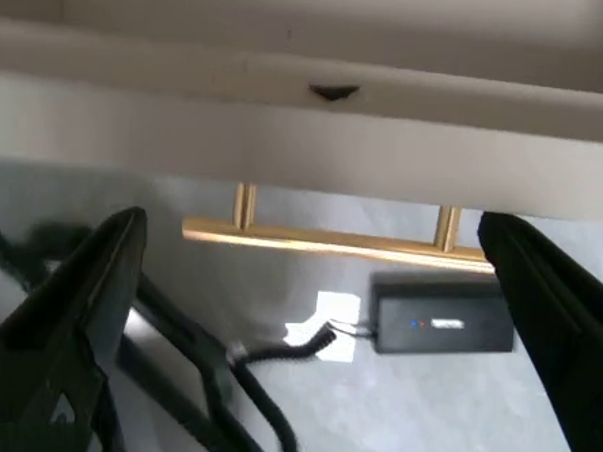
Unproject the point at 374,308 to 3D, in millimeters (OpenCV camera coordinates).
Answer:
(111, 129, 690)

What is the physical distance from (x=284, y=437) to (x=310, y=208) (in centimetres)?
31.2

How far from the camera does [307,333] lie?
27.66 inches

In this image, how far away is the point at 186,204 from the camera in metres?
0.644

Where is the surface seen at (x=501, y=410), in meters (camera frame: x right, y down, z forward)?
(0.330, 0.307, 0.740)

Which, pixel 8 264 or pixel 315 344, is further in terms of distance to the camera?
pixel 315 344

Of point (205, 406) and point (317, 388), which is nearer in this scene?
point (205, 406)

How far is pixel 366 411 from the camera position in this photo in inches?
28.99

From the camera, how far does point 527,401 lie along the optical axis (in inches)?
28.99

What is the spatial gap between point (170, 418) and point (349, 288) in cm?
33.0

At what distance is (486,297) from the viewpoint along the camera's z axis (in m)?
0.665

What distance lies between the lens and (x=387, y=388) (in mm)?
724

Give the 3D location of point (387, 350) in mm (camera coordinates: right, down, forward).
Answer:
(130, 191, 680)

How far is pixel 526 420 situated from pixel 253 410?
0.468 m

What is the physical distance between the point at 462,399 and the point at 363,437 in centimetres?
17.7

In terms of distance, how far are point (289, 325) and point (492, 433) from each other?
1.302ft

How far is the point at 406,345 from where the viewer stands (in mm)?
679

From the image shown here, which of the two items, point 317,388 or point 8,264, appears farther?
point 317,388

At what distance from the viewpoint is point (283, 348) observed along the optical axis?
0.706m

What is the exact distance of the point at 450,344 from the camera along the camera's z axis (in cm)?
68.0
